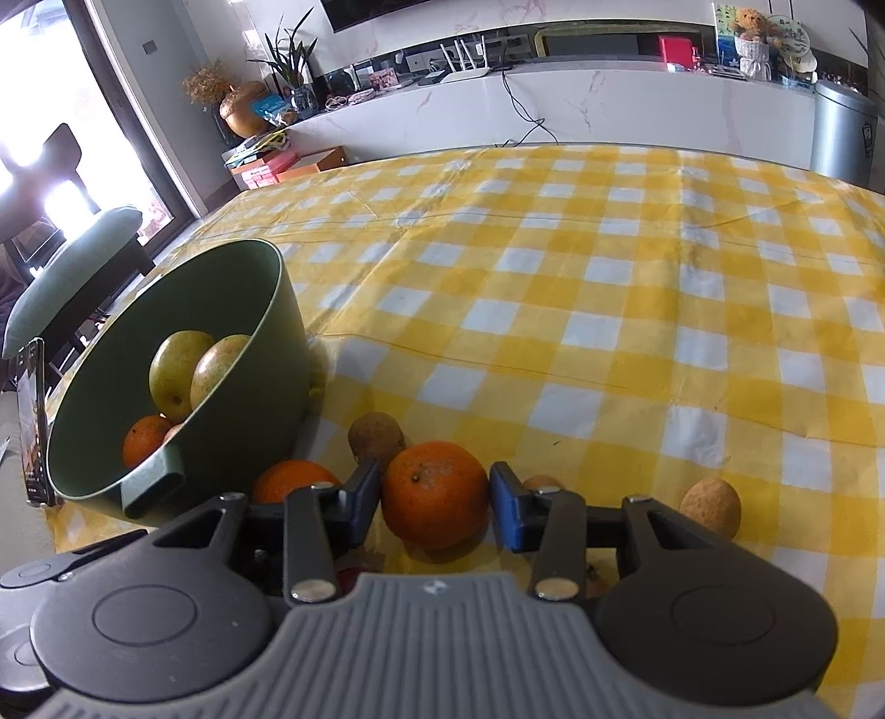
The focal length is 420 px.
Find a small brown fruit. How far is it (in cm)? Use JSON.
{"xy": [376, 436], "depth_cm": 18.8}
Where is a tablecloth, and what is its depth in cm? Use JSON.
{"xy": [608, 276], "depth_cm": 24.3}
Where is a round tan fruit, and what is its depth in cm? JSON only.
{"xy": [711, 506], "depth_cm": 12.0}
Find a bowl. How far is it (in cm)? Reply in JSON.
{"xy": [244, 397], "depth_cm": 15.9}
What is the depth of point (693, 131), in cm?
110.3
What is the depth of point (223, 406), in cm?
14.9
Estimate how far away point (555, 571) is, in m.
0.06
